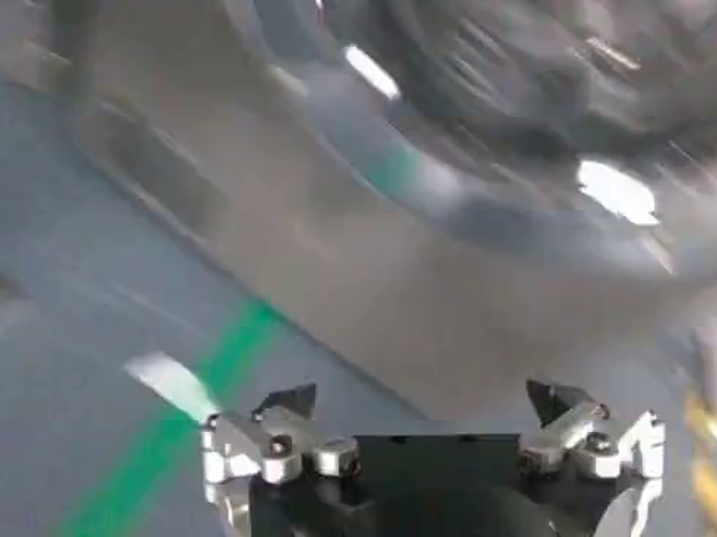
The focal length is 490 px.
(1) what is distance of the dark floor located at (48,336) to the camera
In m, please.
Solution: 0.555 m
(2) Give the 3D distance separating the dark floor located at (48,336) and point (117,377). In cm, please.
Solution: 8.3 cm
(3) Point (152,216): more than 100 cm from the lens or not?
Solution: No
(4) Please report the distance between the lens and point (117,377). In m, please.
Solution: 0.568 m
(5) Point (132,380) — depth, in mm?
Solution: 573 mm
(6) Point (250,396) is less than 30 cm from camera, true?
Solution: No
